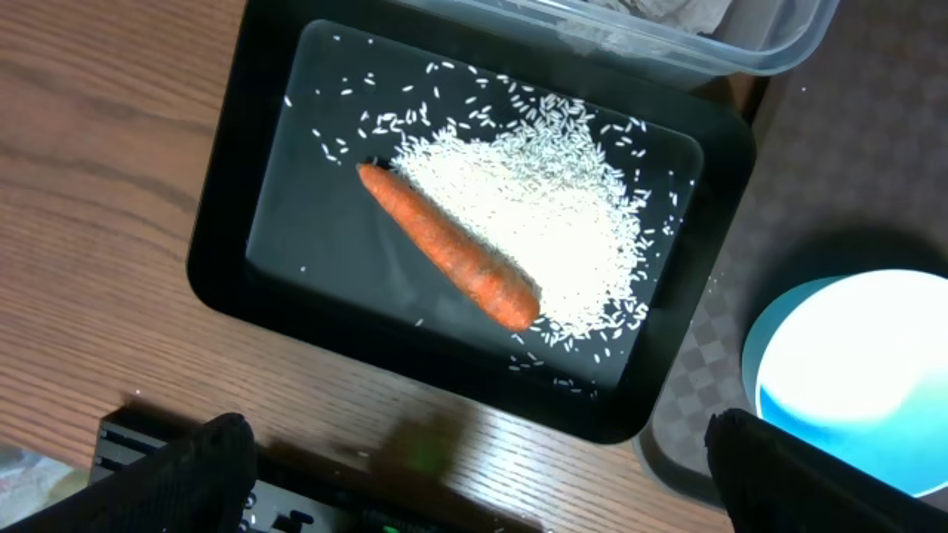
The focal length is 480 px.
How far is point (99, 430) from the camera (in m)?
0.317
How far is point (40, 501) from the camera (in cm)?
34.7
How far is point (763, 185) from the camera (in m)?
0.269
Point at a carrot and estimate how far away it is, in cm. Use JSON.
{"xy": [492, 283], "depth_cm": 26.5}
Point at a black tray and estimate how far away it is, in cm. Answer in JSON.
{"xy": [314, 302], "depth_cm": 30.5}
